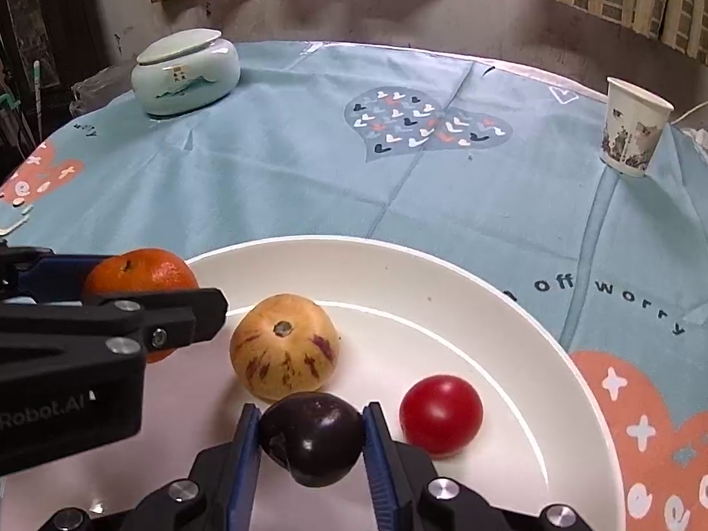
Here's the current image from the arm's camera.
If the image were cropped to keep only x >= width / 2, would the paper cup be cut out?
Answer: no
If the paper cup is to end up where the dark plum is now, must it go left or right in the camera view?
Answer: left
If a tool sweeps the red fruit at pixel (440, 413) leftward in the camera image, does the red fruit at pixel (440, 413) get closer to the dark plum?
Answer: yes
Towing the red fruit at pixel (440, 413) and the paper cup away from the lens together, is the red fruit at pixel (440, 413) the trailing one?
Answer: yes
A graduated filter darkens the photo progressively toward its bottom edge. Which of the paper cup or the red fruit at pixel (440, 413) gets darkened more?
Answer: the red fruit
